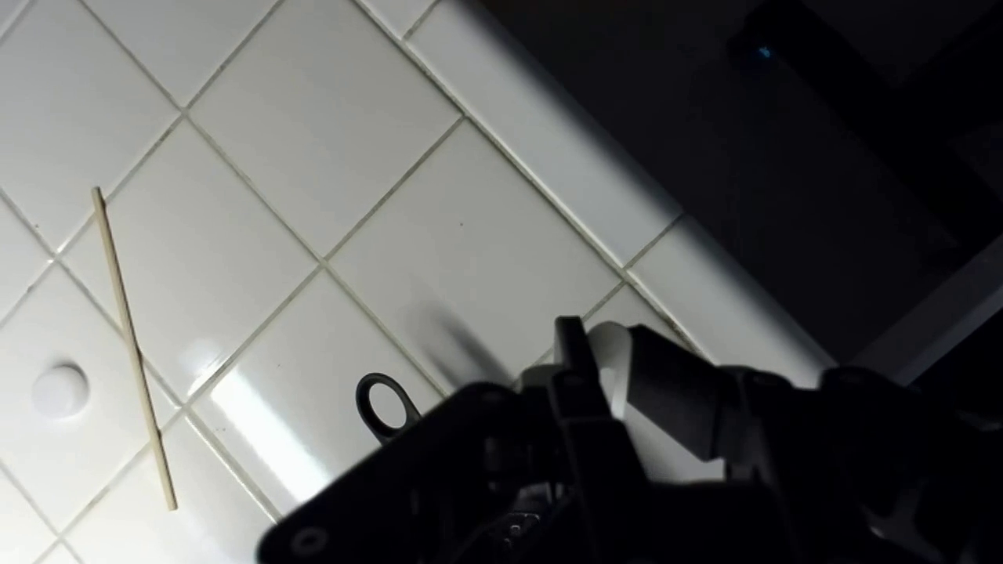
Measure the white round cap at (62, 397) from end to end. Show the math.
True span ≈ 2.9 cm
Edges: (50, 369), (71, 416)
Apparent span = sqrt((71 - 50)^2 + (416 - 369)^2) = 51 px
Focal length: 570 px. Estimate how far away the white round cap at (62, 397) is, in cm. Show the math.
Depth = focal length * true span / apparent span = 570 * 2.9 / 51 = 32.4 cm
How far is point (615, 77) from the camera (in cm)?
115.0
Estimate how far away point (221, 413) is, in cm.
30.8
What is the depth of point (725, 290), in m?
0.262
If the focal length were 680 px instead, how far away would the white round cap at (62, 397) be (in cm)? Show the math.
Depth = focal length * true span / apparent span = 680 * 2.9 / 51 = 38.7 cm
